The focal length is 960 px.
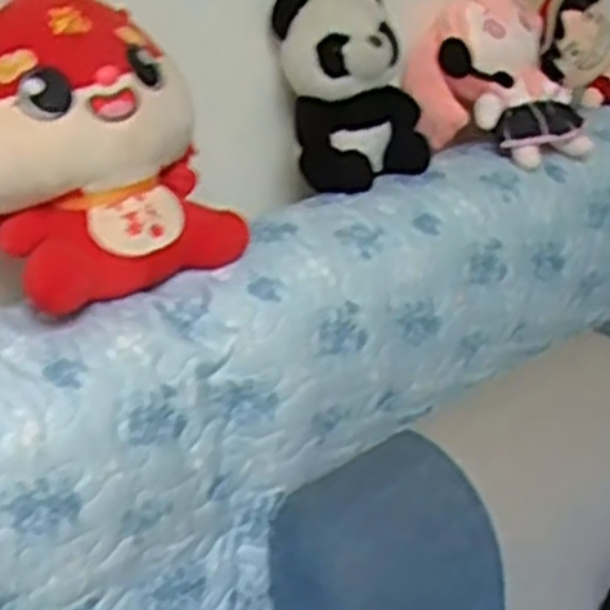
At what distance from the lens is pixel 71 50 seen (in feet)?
2.536

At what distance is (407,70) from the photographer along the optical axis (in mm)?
1130

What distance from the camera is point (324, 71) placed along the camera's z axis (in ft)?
3.259

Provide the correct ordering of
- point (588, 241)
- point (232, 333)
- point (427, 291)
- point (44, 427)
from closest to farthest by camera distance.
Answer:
point (44, 427), point (232, 333), point (427, 291), point (588, 241)

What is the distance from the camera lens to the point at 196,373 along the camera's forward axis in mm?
831

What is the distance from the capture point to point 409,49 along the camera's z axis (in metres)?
1.126

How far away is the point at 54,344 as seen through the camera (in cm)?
78.3

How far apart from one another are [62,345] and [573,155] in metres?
0.634

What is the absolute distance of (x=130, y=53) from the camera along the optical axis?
0.808 metres

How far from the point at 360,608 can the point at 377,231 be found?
0.363 m

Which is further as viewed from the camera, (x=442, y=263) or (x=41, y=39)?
(x=442, y=263)

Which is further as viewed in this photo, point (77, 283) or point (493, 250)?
point (493, 250)

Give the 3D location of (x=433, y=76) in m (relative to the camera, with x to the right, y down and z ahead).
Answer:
(0.149, -0.264, 1.131)

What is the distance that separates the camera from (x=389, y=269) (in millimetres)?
944

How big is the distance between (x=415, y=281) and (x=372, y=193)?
0.116 m

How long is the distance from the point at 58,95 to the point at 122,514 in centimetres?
34.0

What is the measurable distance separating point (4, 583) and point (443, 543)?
0.404 m

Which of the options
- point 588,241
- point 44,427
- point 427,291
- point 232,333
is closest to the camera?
point 44,427

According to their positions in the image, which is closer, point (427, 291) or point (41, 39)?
point (41, 39)

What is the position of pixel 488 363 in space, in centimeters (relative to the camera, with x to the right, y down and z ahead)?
(21.1, 6.7, 109.7)

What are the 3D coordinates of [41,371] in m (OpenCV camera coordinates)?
(-0.206, 0.052, 0.764)

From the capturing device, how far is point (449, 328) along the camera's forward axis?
3.280 feet

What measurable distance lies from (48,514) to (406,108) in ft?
1.901
